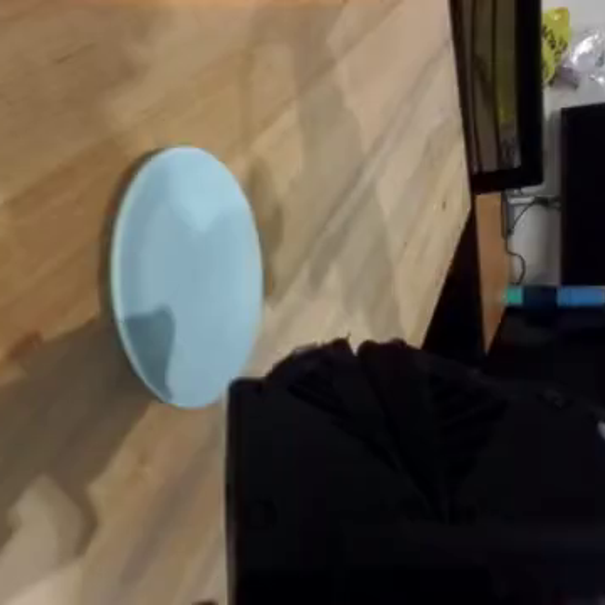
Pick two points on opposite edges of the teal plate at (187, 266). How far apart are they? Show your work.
Actual span: about 11.2 cm
Edge pixels: (187, 148), (187, 407)
Span in the image = 407 - 148 = 259 px
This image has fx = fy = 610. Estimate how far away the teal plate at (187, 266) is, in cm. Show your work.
Distance = focal length * actual span / span in the image = 610 * 11.2 / 259 = 26.4 cm
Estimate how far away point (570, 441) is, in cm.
14.6
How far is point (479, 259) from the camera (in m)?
1.775
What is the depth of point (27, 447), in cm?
20.2
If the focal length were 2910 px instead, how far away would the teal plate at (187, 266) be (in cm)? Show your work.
Distance = focal length * actual span / span in the image = 2910 * 11.2 / 259 = 125.8 cm
